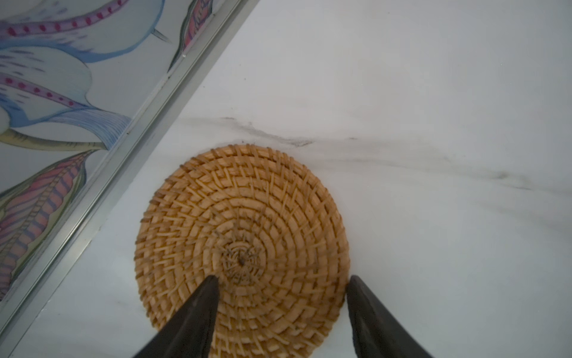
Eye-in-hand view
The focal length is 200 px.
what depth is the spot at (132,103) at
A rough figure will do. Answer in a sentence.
The depth of the spot at (132,103) is 16 centimeters.

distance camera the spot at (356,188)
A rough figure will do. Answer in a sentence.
The camera sees the spot at (356,188) at a depth of 10 centimeters.

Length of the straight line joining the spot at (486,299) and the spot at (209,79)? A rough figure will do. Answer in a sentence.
Measured in 3D, the distance from the spot at (486,299) to the spot at (209,79) is 18 centimeters.

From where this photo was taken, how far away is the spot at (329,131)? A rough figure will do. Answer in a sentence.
The range from the camera to the spot at (329,131) is 11 centimeters.

